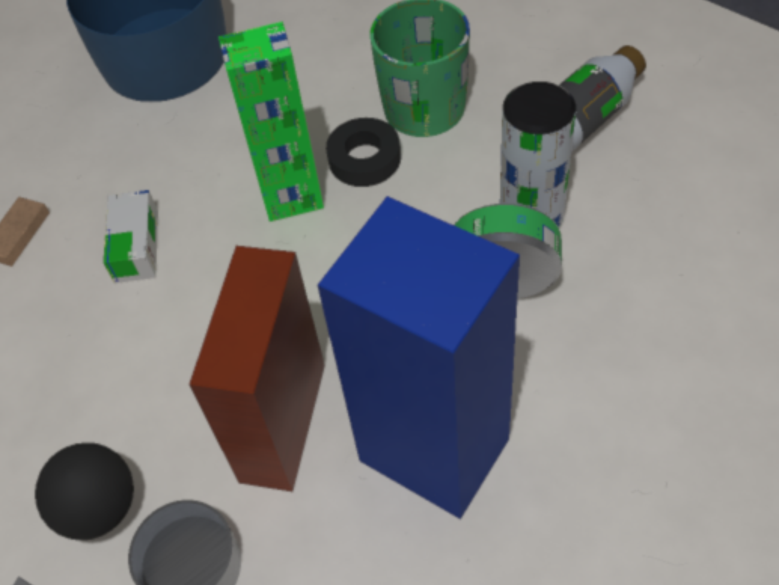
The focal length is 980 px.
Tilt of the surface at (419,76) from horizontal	89°
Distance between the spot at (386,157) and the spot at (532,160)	16.4 centimetres
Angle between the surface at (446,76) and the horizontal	88°
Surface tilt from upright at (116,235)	90°
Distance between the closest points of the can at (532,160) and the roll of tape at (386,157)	10.0 centimetres
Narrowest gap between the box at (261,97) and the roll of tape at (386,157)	1.5 centimetres
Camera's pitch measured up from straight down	34°
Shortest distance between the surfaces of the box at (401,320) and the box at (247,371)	4.2 centimetres
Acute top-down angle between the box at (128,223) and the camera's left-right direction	84°
